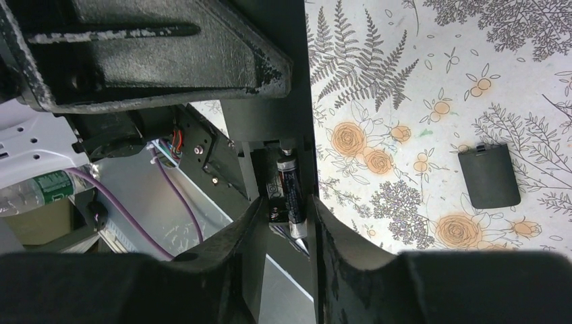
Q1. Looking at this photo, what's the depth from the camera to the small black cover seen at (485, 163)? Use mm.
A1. It's roughly 259 millimeters from the lens.

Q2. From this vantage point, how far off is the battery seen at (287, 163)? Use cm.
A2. Close to 13.4 centimeters.

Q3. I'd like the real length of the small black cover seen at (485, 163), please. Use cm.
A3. Best guess, 5.7 centimeters.

